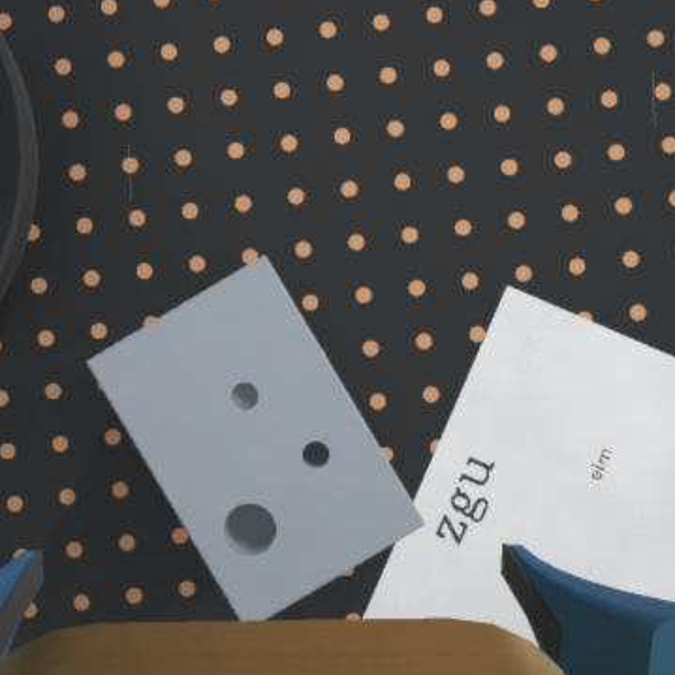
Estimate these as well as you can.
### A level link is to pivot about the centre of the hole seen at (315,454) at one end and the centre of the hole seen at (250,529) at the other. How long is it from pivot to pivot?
about 2.3 cm

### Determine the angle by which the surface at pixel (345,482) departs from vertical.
about 90 deg

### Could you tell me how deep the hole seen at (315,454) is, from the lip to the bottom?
about 0.8 cm

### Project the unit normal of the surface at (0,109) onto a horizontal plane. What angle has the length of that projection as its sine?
about 44 deg

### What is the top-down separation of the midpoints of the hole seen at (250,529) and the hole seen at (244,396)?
about 3.0 cm

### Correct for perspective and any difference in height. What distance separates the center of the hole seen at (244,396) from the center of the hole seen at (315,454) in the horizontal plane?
about 2.1 cm

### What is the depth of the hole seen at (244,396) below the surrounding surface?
about 0.3 cm

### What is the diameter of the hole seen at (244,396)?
about 0.6 cm

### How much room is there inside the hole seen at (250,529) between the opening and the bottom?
about 0.8 cm

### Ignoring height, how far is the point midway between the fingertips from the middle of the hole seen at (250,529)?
about 0.8 cm

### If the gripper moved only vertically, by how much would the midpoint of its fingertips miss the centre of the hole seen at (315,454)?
about 1.6 cm

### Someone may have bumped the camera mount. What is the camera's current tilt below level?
about 86 deg

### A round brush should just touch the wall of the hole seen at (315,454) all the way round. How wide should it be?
about 0.6 cm

